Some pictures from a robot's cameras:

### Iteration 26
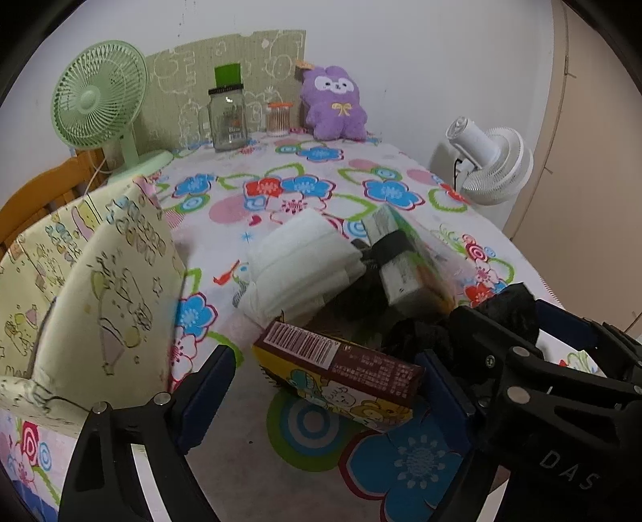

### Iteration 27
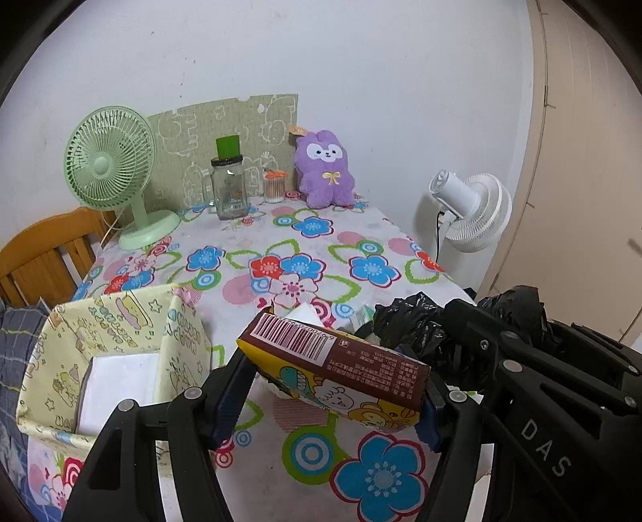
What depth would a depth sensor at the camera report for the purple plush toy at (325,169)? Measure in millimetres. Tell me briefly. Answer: Around 537 mm.
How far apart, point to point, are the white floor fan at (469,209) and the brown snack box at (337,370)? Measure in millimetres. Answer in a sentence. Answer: That's roughly 770 mm.
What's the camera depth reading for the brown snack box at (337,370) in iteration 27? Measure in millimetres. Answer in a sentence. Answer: That's 81 mm.
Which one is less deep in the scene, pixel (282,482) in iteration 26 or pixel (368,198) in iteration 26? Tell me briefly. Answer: Pixel (282,482) in iteration 26.
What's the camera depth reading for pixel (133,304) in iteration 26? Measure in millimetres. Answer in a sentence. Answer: I'd estimate 102 mm.
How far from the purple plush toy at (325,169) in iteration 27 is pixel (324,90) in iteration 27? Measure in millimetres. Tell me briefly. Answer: 242 mm
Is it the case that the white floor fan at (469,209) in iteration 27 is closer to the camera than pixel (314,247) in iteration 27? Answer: no
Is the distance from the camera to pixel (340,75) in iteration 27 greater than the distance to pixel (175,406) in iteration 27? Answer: yes
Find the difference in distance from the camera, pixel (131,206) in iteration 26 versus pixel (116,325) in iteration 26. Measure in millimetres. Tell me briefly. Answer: Around 23 mm, I think.
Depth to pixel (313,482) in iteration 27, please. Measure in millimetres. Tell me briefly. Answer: Maybe 154 mm.
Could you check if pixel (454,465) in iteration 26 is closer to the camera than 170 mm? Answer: yes
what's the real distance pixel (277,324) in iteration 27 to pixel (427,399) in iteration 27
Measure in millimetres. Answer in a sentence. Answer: My estimate is 62 mm.
